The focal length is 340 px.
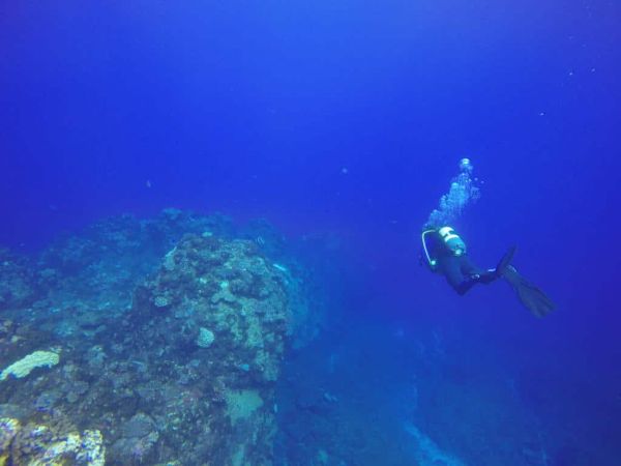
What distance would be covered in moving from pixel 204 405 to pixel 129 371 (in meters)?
1.77

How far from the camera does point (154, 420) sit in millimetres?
6543

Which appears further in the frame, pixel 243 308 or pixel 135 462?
pixel 243 308

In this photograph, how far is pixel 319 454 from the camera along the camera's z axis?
37.0 feet

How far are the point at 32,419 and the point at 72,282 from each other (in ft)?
37.0

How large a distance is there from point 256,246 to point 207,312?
331 centimetres

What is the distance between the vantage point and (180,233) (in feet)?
59.9

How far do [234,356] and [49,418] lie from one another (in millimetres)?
4122

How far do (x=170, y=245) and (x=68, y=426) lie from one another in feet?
42.8

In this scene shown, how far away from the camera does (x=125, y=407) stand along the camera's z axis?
6340 millimetres

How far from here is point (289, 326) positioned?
10352mm

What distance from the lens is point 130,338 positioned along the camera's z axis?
9281 millimetres

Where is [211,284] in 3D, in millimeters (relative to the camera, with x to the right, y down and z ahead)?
(-2813, 1458, 9805)

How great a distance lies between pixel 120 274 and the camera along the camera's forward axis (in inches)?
619

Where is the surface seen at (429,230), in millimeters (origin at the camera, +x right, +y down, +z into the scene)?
(3024, -66, 8789)

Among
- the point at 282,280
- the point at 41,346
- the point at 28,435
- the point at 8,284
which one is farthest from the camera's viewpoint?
the point at 8,284

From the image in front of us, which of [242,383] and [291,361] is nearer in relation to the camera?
[242,383]

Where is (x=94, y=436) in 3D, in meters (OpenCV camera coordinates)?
(-3.42, 3.22, 5.45)

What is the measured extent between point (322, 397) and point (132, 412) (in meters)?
7.82

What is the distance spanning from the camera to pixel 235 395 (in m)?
8.88

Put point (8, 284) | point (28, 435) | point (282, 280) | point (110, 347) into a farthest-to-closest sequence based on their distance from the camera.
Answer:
point (8, 284)
point (282, 280)
point (110, 347)
point (28, 435)

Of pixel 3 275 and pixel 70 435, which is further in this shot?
pixel 3 275

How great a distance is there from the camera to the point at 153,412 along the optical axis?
22.1 ft
